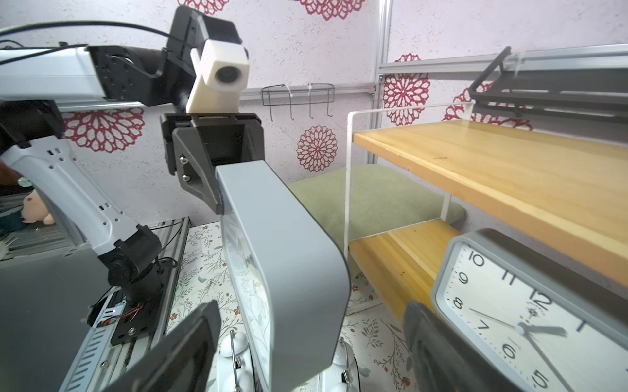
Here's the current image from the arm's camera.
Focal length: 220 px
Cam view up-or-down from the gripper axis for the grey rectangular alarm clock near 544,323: down
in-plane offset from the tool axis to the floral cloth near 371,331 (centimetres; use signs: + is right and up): 10.9, -31.0
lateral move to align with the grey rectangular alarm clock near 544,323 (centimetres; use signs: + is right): 18.3
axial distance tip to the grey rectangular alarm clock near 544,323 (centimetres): 5.0
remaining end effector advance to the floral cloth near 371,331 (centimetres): 19.5
